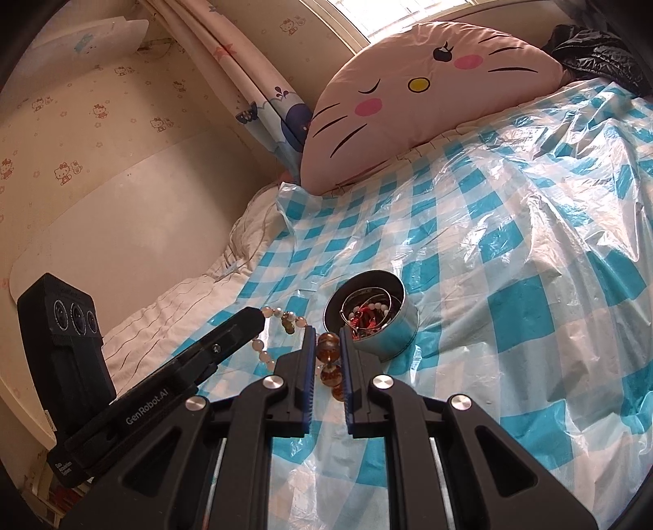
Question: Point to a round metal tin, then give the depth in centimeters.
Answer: [398, 330], 23.6 centimeters

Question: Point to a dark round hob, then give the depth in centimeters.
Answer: dark round hob not visible

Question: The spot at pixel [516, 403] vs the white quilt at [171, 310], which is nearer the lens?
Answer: spot at pixel [516, 403]

